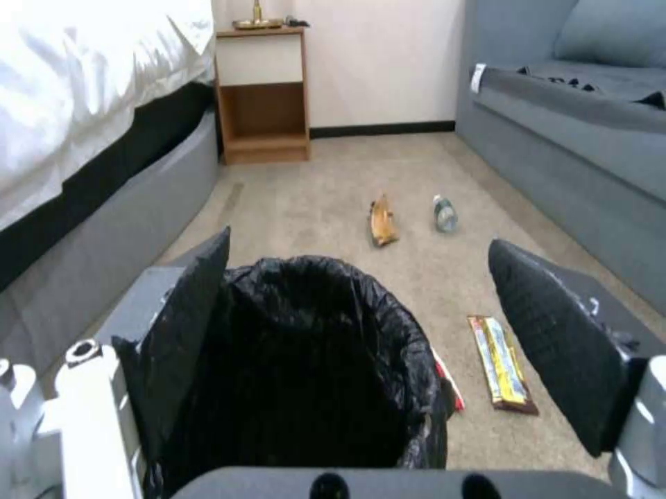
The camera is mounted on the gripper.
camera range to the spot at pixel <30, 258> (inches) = 23
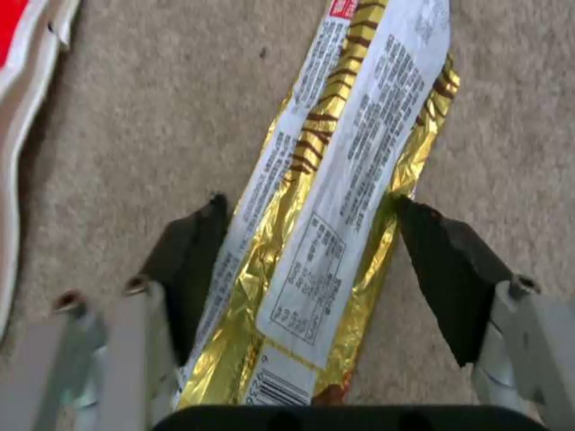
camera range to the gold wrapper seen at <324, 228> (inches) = 4
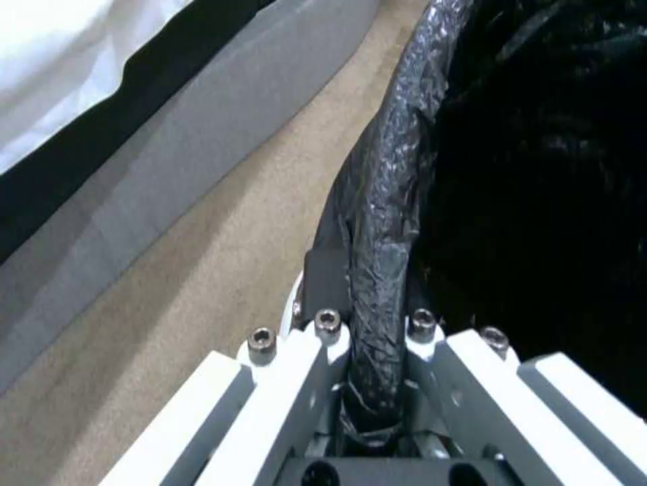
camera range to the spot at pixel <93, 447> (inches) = 16
